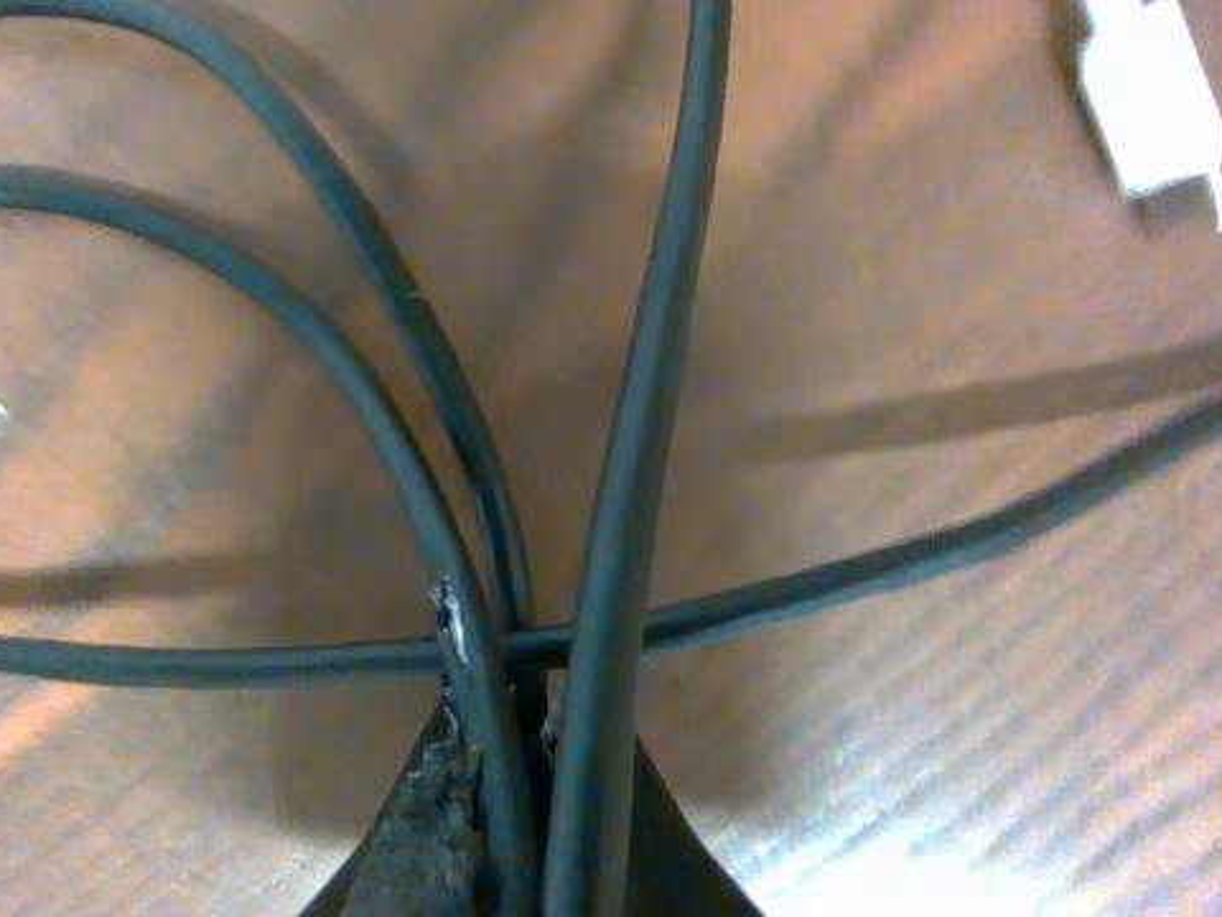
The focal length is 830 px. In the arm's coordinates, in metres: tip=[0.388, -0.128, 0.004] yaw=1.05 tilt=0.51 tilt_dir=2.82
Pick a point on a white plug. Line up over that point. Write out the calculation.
White plug: pixel (1141, 75)
Spot straight below the gripper: (518, 732)
Offset right in the image ≈ 0.076 m
Offset up in the image ≈ 0.082 m
Image right, in the arm's axes = (cos(yaw), sin(yaw)) = (cos(1.05), sin(1.05)) = (0.498, 0.867)
Image up, in the arm's axes = (-sin(yaw), cos(yaw)) = (-0.867, 0.498)
Move = offset right × image right + offset up × image up = 0.076 × (0.498, 0.867) + 0.082 × (-0.867, 0.498) = (-0.033, 0.107) m
New position = tip + move = (0.388, -0.128) + (-0.033, 0.107) = (0.355, -0.021) m
Length of the move = √((-0.033)² + 0.107²) = 0.112 m
Lined up already (within 0.02 m)? 0.112 ≥ 0.02, so no
